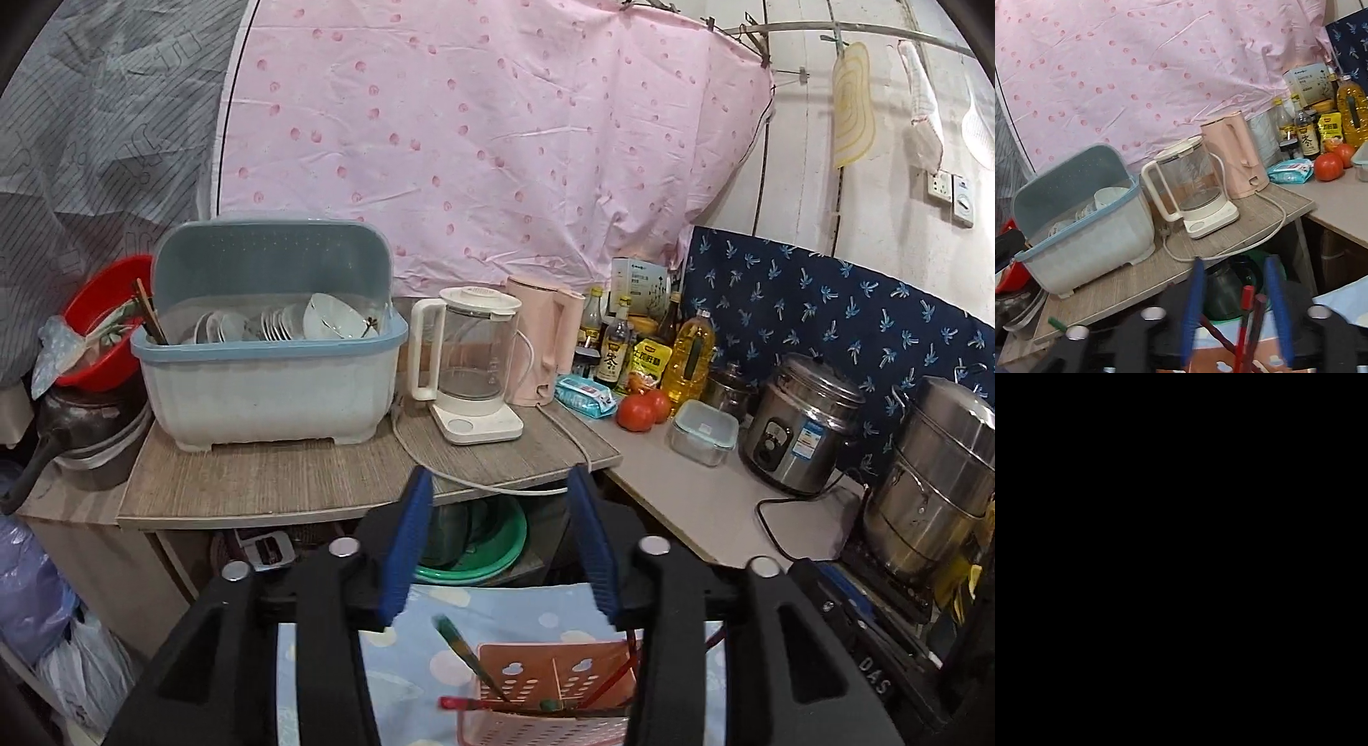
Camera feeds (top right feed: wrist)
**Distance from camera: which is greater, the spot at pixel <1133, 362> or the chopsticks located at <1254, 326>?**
the chopsticks located at <1254, 326>

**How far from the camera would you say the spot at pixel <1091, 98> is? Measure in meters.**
0.769 meters

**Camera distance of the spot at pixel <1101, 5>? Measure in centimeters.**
68.8 centimeters

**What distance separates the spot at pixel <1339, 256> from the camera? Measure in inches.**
26.4 inches

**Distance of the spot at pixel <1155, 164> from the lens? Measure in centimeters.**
65.5 centimeters

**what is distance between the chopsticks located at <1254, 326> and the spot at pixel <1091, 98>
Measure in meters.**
0.795 meters

